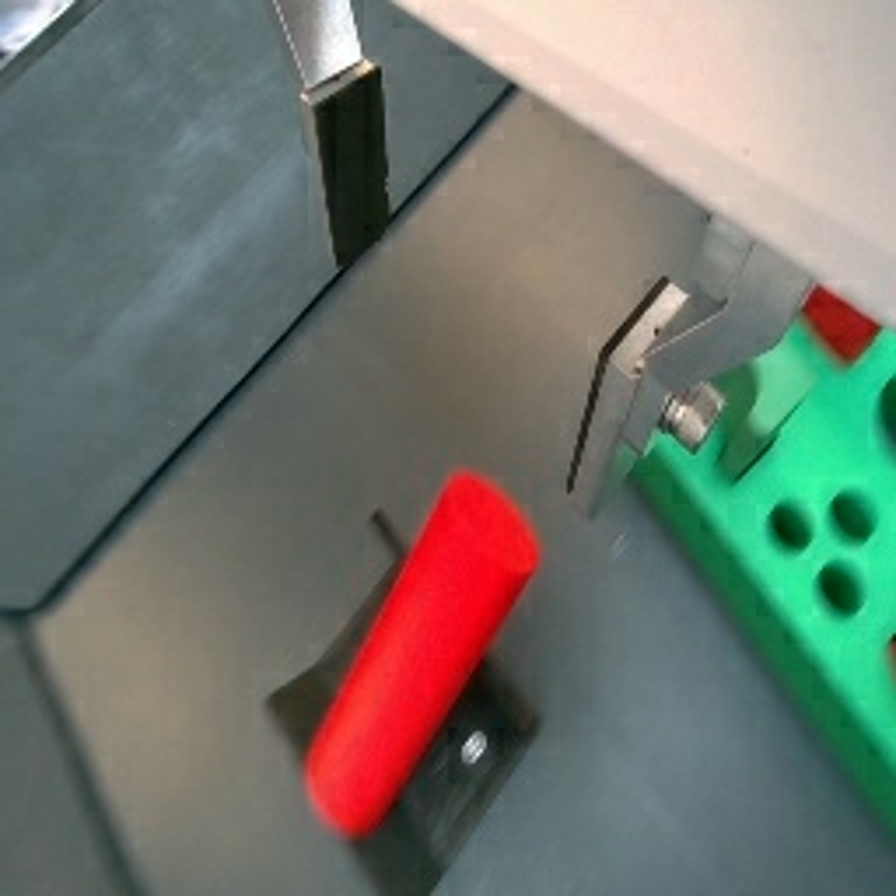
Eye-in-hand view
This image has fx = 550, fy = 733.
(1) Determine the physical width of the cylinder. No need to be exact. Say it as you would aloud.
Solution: five centimetres
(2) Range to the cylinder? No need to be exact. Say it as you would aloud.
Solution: twenty-three centimetres
